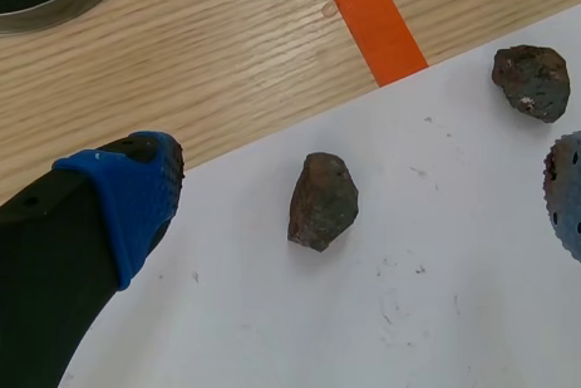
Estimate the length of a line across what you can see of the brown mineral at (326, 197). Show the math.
Actual size ≈ 2.6 cm
Endpoints: (309, 246), (340, 160)
Size in the image = √((340 - 309)² + (246 - 160)²) = 91 px
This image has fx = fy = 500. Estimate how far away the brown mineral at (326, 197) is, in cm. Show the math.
Depth = focal length · actual size / size in the image = 500 · 2.6 / 91 = 14.3 cm
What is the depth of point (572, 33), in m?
0.184
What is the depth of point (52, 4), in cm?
15.4
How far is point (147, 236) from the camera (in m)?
0.100
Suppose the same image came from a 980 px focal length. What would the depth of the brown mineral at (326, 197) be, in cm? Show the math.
Depth = focal length · actual size / size in the image = 980 · 2.6 / 91 = 28.0 cm
